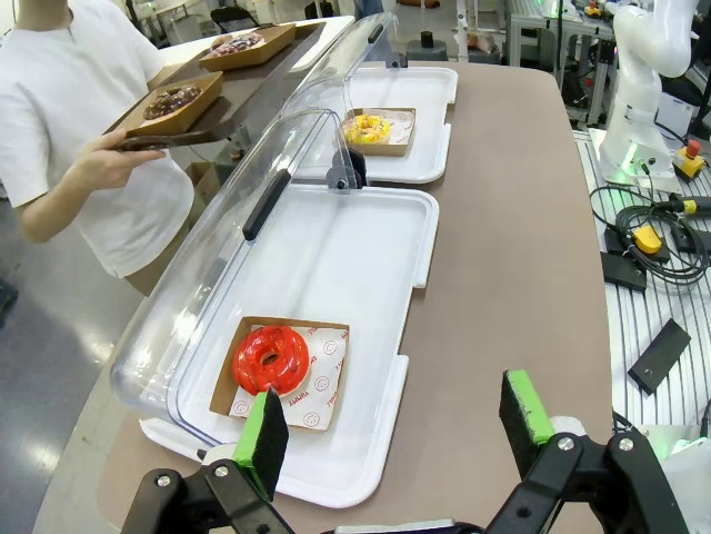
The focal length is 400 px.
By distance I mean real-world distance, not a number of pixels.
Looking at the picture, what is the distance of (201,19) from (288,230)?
16.685 ft

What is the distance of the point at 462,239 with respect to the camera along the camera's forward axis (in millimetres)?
569

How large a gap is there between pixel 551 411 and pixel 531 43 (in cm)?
319.6

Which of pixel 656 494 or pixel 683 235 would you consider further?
pixel 683 235

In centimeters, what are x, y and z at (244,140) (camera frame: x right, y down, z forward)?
(-49.4, -59.1, 169.6)

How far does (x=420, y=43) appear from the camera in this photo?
2.238m

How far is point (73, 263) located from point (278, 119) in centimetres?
221.8

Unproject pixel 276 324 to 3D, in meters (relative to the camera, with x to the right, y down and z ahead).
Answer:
(-0.098, 0.064, 0.489)

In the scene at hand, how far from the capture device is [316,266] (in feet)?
1.862

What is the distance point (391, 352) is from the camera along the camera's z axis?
460 millimetres

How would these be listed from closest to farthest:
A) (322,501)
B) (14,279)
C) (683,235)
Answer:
(322,501)
(683,235)
(14,279)

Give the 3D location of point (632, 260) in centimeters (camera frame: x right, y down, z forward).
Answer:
(53.6, -2.3, 65.0)

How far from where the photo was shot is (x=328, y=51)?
0.635m

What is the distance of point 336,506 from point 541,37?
3.045 meters

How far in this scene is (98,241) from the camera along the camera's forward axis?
0.718 metres

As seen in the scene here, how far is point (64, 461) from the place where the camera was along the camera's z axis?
122.4 centimetres

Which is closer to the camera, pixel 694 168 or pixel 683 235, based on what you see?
pixel 683 235

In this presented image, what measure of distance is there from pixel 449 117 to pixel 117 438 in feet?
2.698

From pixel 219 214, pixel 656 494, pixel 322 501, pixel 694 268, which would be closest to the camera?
pixel 656 494

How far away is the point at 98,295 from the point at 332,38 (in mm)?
1693

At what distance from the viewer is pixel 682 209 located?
0.682 meters

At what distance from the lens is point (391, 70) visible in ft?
2.973

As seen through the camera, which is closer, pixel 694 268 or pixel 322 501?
pixel 322 501
